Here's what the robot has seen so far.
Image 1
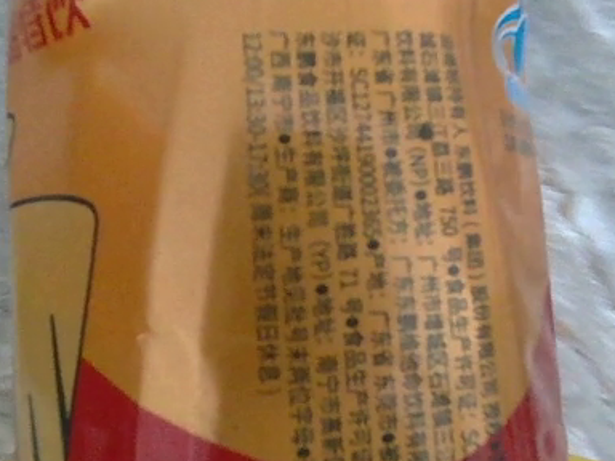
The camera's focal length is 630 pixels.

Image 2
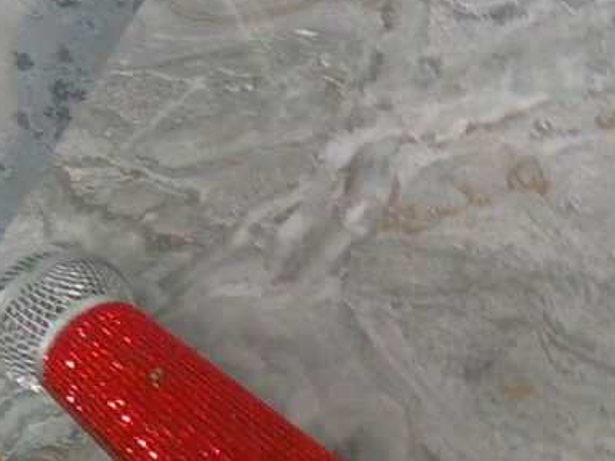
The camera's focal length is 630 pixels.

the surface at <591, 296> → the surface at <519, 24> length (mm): 124
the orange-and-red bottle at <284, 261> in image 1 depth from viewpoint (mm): 51
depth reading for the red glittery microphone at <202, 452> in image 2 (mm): 157
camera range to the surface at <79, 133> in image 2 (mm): 322
